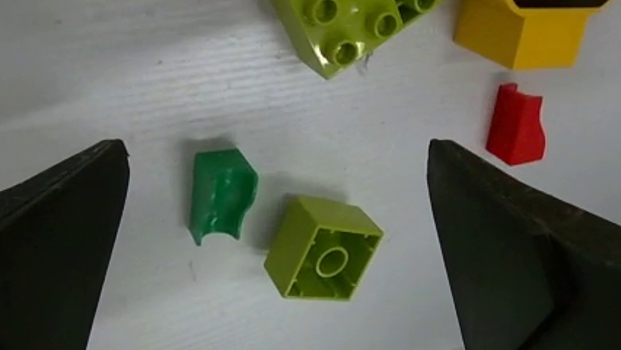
| closest to lens, the lime brick @ (325, 242) or the green double brick @ (344, 3) | The green double brick |
| object width the lime brick @ (325, 242) | 3.6 centimetres |
